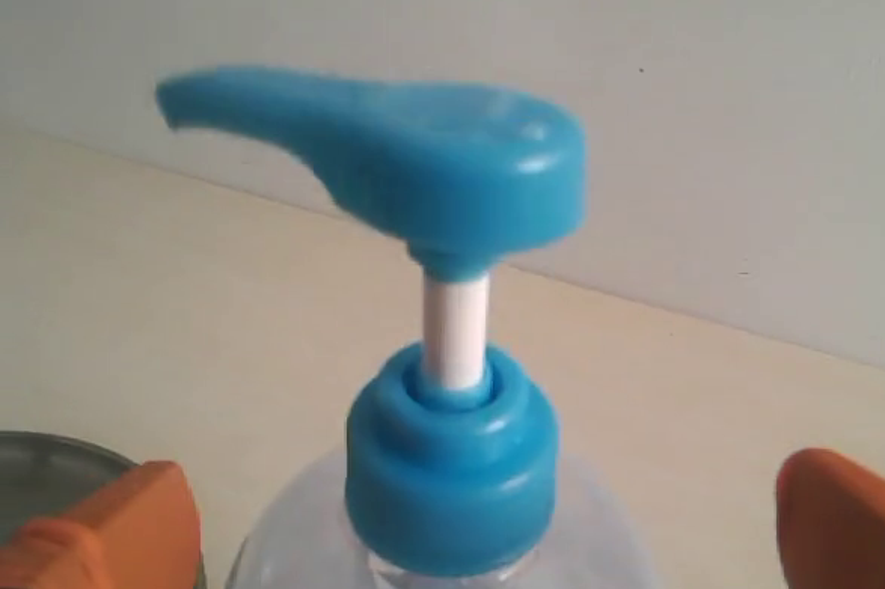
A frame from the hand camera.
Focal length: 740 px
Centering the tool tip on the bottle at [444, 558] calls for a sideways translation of 0.7 cm to the left.
